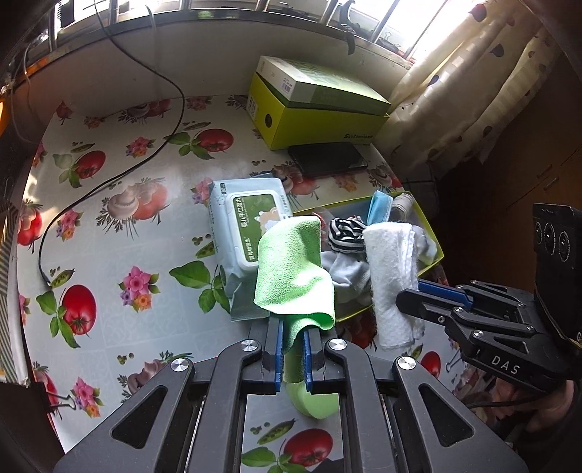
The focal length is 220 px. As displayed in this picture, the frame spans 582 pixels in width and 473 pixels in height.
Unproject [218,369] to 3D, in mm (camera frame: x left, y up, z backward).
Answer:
(24, -43, -65)

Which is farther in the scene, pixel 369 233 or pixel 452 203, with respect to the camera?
pixel 452 203

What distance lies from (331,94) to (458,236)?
92.7cm

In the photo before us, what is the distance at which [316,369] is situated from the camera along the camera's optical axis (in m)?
0.070

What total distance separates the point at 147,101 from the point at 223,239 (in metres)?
0.393

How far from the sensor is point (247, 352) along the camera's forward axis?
76 millimetres

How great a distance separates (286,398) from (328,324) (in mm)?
206

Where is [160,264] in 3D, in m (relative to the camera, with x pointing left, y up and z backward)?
(0.163, -0.026, -0.248)

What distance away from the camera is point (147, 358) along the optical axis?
198mm

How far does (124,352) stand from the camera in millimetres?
191

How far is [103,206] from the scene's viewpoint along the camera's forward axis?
24.7 cm

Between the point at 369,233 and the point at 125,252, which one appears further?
the point at 125,252

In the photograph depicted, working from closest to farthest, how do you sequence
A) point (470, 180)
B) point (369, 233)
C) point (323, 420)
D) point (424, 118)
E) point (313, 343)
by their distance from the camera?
point (313, 343) → point (369, 233) → point (323, 420) → point (424, 118) → point (470, 180)

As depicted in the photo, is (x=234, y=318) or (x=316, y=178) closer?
(x=234, y=318)

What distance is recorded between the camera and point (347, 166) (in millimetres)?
409

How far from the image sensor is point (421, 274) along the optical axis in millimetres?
369

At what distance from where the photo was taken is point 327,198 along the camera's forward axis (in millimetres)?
370

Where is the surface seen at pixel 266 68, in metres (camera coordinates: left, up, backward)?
(0.040, 0.309, -0.303)

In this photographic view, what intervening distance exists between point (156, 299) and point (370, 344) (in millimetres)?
295

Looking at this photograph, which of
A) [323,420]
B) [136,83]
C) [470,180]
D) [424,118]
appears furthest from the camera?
[470,180]

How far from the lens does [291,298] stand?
0.101 meters

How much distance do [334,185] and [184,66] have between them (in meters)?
0.388

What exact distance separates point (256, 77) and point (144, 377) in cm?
50.6
